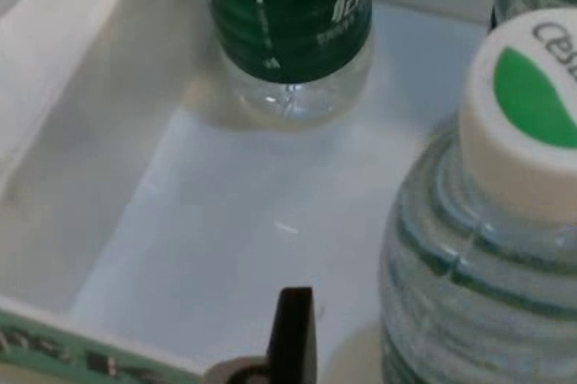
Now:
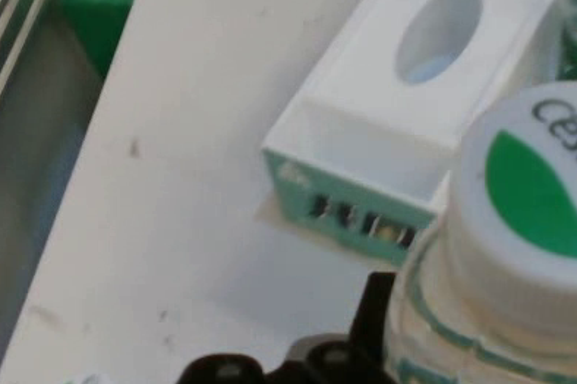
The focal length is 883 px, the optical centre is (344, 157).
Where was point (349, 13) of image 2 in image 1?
out of view
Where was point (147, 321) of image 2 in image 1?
out of view
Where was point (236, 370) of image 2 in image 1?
on the gripper
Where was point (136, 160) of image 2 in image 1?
out of view
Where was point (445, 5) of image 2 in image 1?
out of view
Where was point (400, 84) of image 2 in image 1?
out of view
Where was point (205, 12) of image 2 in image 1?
out of view
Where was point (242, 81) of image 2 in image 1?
out of view
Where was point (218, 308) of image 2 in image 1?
out of view
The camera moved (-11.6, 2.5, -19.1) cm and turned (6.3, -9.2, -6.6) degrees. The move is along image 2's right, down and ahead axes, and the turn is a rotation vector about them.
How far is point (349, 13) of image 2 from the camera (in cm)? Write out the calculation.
In image 1: out of view, so can't triangulate
Depth ≈ 65.8 cm
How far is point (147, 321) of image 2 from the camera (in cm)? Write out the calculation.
In image 1: out of view, so can't triangulate
Depth ≈ 53.0 cm
